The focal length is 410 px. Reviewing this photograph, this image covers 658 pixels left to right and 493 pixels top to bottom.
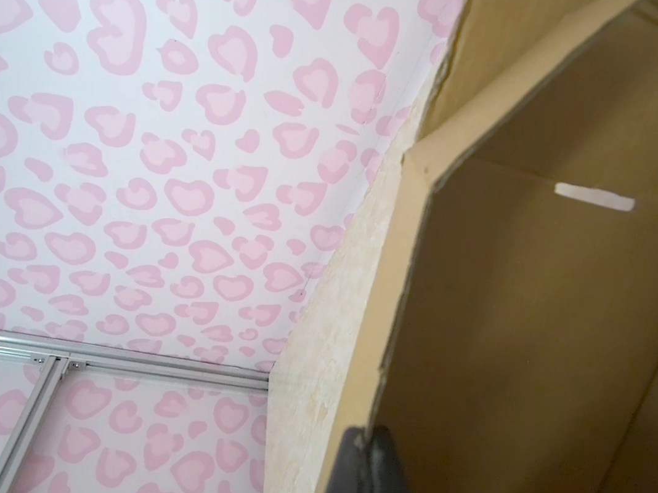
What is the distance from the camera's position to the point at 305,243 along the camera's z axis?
2.386 ft

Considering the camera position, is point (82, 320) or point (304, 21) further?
point (82, 320)

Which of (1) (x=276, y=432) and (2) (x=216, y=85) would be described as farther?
(1) (x=276, y=432)

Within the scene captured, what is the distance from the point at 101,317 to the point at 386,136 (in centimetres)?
61.7

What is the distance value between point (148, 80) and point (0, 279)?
450 mm

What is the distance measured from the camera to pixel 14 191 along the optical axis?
25.45 inches

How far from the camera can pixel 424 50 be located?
0.52m

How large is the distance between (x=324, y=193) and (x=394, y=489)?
60.1 cm

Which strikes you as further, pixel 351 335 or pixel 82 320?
pixel 82 320

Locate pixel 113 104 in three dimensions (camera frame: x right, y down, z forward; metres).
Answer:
(-0.284, -0.179, 0.566)

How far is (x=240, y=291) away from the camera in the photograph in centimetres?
79.7

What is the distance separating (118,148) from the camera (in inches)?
23.93

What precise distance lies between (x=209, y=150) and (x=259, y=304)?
317mm

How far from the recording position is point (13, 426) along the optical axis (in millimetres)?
756

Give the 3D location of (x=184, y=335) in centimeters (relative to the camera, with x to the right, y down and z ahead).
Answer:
(-28.2, 16.3, 86.6)

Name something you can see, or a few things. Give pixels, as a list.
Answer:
- upright panel (531, 332)

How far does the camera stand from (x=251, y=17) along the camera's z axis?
49.8cm

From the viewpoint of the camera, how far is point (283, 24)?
0.50m
